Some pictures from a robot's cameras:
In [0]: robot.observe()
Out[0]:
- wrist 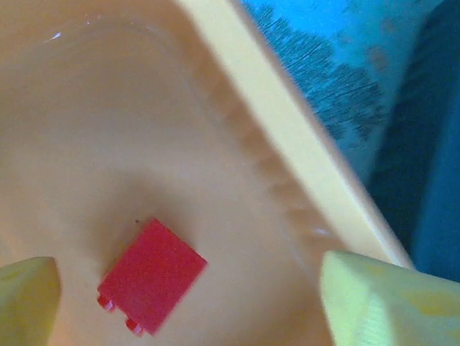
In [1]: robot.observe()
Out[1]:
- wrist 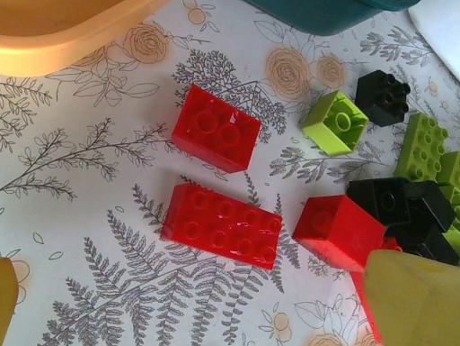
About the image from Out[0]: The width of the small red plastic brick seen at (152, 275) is 3.9 cm.
